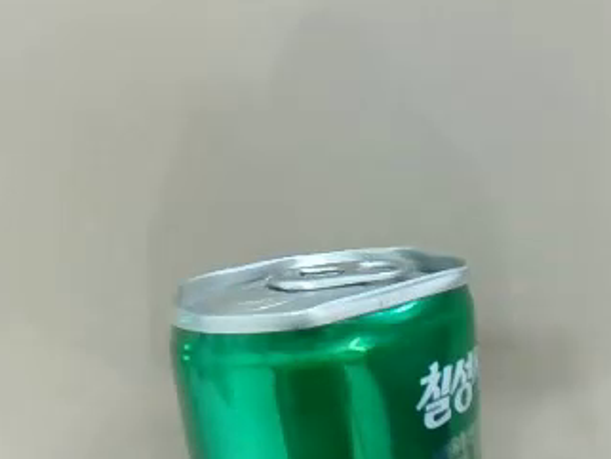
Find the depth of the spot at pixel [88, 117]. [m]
approx. 0.157 meters
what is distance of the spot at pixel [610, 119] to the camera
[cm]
approx. 14.1 centimeters
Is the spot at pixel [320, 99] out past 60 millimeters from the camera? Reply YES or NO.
YES
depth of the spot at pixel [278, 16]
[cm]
approx. 15.3 centimeters
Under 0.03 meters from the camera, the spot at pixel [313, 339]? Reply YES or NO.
NO
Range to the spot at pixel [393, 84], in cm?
approx. 14.9 centimeters
